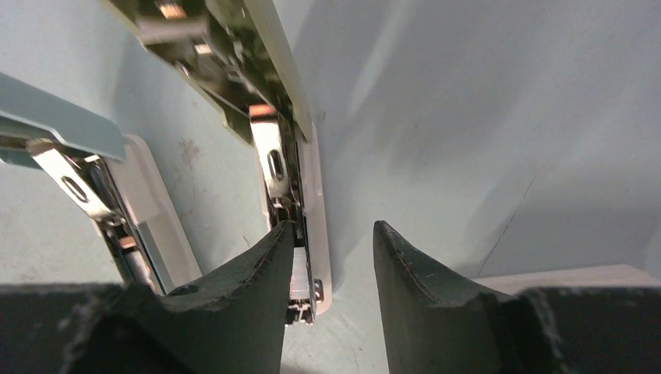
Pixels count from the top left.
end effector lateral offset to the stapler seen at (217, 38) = Left: 2 cm
